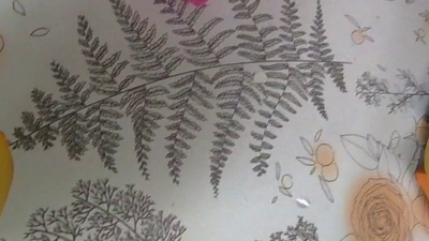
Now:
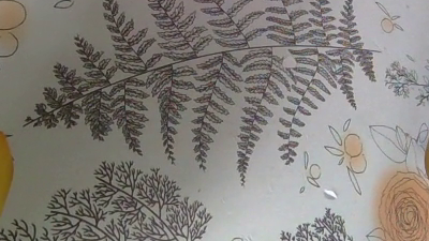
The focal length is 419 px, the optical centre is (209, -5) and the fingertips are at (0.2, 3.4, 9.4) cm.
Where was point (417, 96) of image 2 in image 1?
[388, 105]
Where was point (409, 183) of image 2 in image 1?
[381, 189]
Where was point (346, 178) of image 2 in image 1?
[318, 187]
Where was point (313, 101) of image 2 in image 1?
[284, 113]
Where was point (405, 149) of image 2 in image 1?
[377, 156]
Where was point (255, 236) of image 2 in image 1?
out of view
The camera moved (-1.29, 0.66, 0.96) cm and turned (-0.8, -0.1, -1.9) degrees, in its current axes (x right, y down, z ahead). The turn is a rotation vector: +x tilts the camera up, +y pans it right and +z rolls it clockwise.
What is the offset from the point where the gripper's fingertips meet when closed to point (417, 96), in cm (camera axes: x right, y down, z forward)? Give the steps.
Match in image 1: (388, 105)
Lens distortion: small
Corrected for the turn = (388, 105) rotated by (0.8, 0.1, 1.9) degrees = (385, 105)
Parallax in x = 385 - 417 = -32 px
Pixels from centre = 385 - 209 = 176 px
Depth = (focal length · move right - pixels from centre · move ahead) / parallax = (419 · (-1.29) - 176 · 0.96) / (-32) = (-540.51 - 168.96) / (-32) = -709.47 / (-32) = 22.2 cm
Right of the camera = (x - centre x) · depth / focal length = (417 - 209) · 22.2 / 419 = 11.0 cm
Down from the camera = (y - centre y) · depth / focal length = (96 - (-5)) · 22.2 / 419 = 5.4 cm
Offset = (right, down, depth) - fingertips = (11.0, 5.4, 22.2) - (0.2, 3.4, 9.4) = (10.8, 2.0, 12.8) cm
If I closed now, would that point be between the fingertips? no
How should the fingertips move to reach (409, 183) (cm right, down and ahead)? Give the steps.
Match in image 1: (381, 189)
Lens distortion: small
Corrected for the turn = (381, 189) rotated by (0.8, 0.1, 1.9) degrees = (374, 188)
Parallax in x = 374 - 409 = -35 px
Pixels from centre = 374 - 209 = 165 px
Depth = (focal length · move right - pixels from centre · move ahead) / parallax = (419 · (-1.29) - 165 · 0.96) / (-35) = (-540.51 - 158.4) / (-35) = -698.91 / (-35) = 20.0 cm
Right of the camera = (x - centre x) · depth / focal length = (409 - 209) · 20.0 / 419 = 9.5 cm
Down from the camera = (y - centre y) · depth / focal length = (183 - (-5)) · 20.0 / 419 = 9.0 cm
Offset = (right, down, depth) - fingertips = (9.5, 9.0, 20.0) - (0.2, 3.4, 9.4) = (9.3, 5.6, 10.6) cm
If I closed now, would that point be between the fingertips? no
